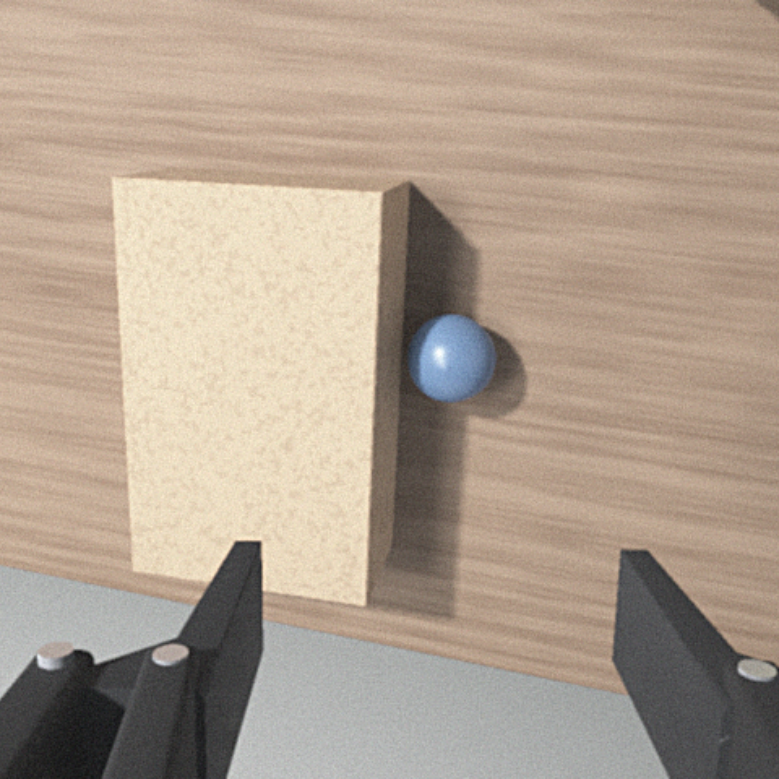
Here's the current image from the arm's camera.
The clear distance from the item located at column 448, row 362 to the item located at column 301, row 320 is 7 millimetres.
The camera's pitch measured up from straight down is 21 deg.
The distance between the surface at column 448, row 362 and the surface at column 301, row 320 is 67 millimetres.
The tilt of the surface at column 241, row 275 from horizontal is 0 deg.
